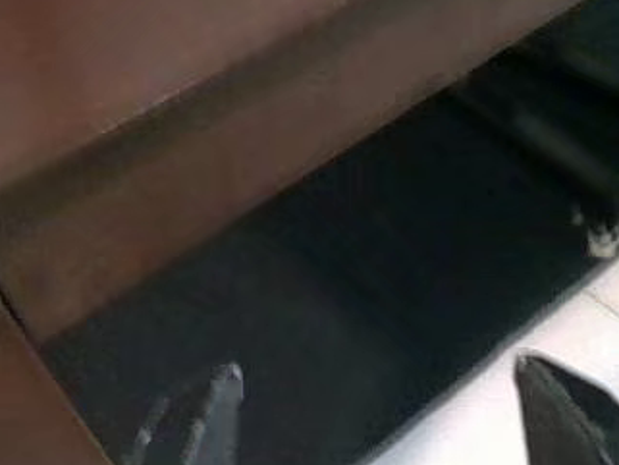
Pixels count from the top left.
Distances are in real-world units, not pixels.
Distance between point (523, 278) and point (585, 404) please
Around 0.920 m, point to point.

Distance between point (20, 282) and point (296, 49) please
Around 0.103 m, point to point.

Distance between point (259, 128) and point (571, 265) please
Around 0.826 m, point to point.

Quick one: depth of point (585, 404)?
Around 0.090 m.

Which is further off, point (259, 128) or point (537, 126)?
Point (537, 126) is further away.

